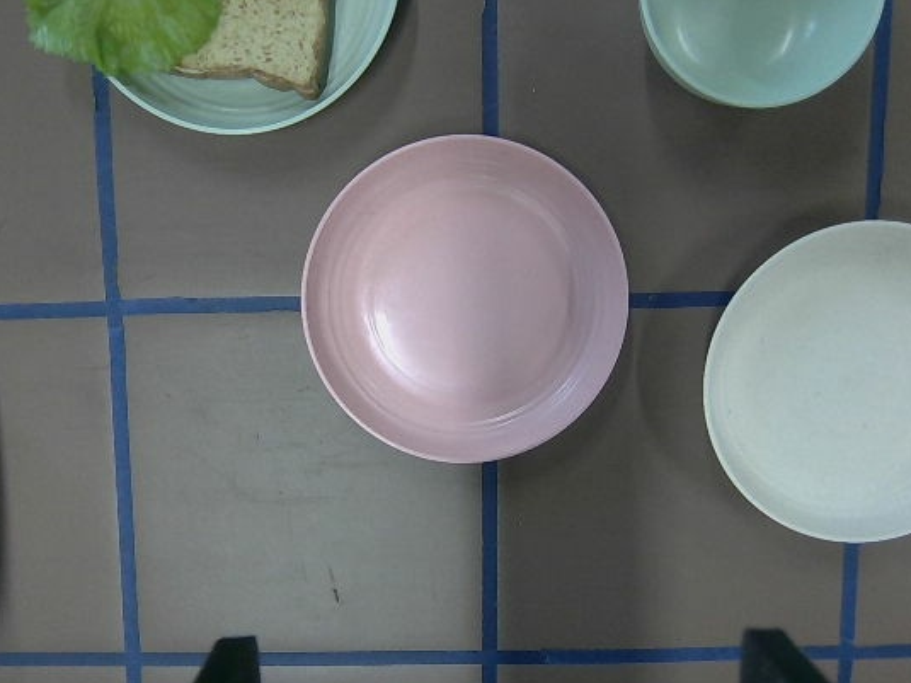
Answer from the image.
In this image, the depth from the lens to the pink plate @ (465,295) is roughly 20.0in.
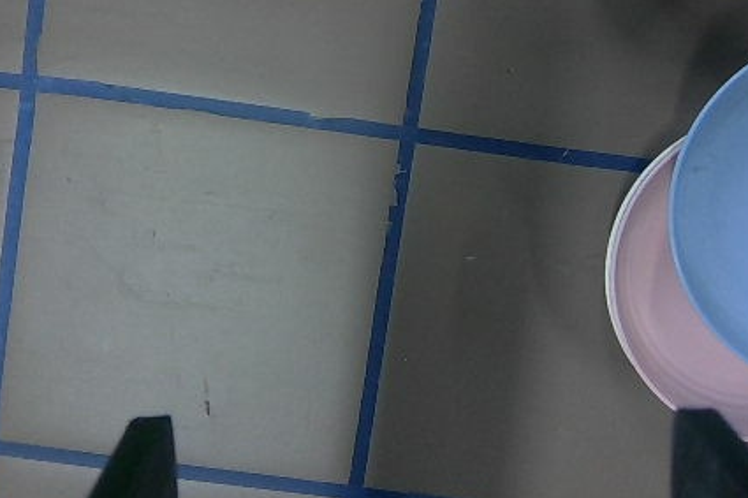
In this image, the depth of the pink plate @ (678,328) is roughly 20.7in.
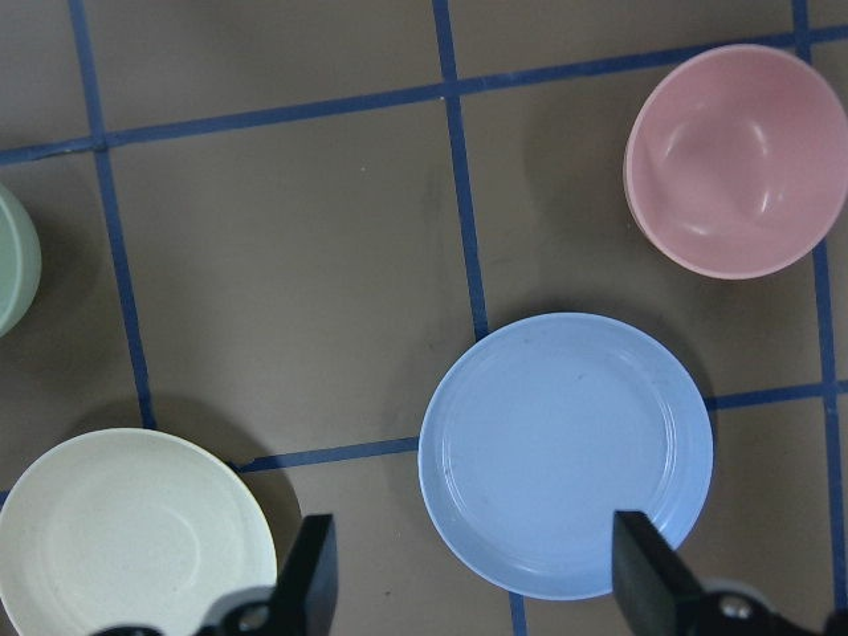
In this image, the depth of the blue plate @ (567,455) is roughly 18.1in.
